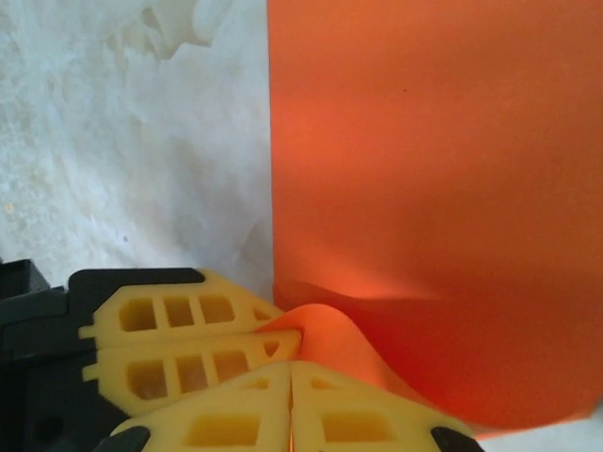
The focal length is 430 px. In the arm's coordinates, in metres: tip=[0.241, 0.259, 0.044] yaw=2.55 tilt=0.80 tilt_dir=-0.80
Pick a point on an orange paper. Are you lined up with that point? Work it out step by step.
Orange paper: at (456, 93)
Going straight down, the gripper lands at: (384, 322)
Gap right in the picture ≈ 0.014 m
Gap up in the picture ≈ 0.060 m
Picture right, in the arm's axes = (cos(yaw), sin(yaw)) = (cos(2.55), sin(2.55)) = (-0.830, 0.558)
Picture up, in the arm's axes = (-sin(yaw), cos(yaw)) = (-0.558, -0.830)
Move = gap right × picture right + gap up × picture up = 0.014 × (-0.830, 0.558) + 0.060 × (-0.558, -0.830) = (-0.045, -0.042) m
Goal = tip + move = (0.241, 0.259) + (-0.045, -0.042) = (0.196, 0.217) m
Length of the move = √((-0.045)² + (-0.042)²) = 0.062 m
Lined up (within 0.02 m)? 0.062 ≥ 0.02, so no
